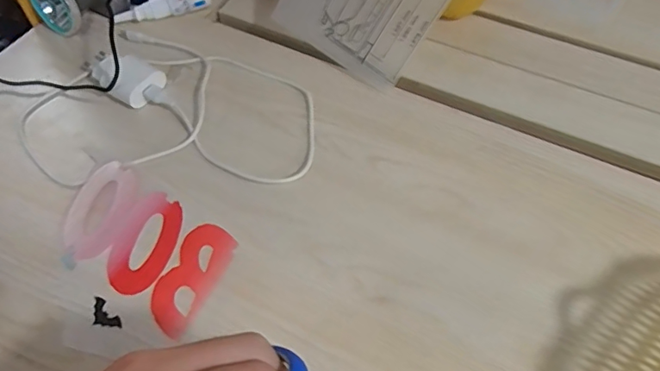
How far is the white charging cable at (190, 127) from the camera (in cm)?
44.3
